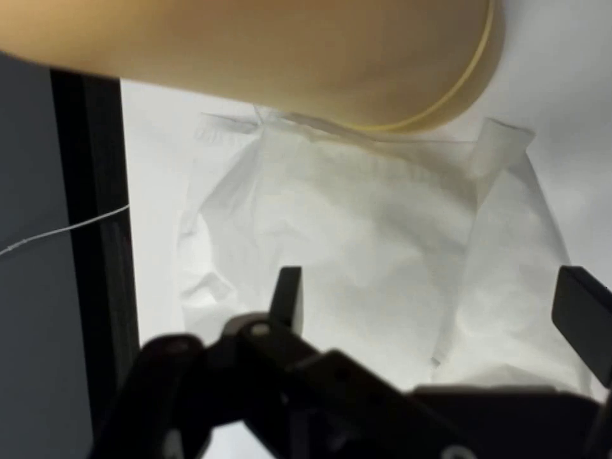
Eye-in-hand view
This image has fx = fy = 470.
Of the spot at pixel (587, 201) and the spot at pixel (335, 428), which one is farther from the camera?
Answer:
Of the two, the spot at pixel (335, 428) and the spot at pixel (587, 201), the farther is the spot at pixel (587, 201).
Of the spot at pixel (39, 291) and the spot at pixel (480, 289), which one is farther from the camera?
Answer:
Of the two, the spot at pixel (480, 289) and the spot at pixel (39, 291), the farther is the spot at pixel (39, 291).
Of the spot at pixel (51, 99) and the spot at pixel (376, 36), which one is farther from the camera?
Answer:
Of the two, the spot at pixel (376, 36) and the spot at pixel (51, 99), the farther is the spot at pixel (51, 99).
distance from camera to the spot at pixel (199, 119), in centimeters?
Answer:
The spot at pixel (199, 119) lies at roughly 30.1 cm from the camera.
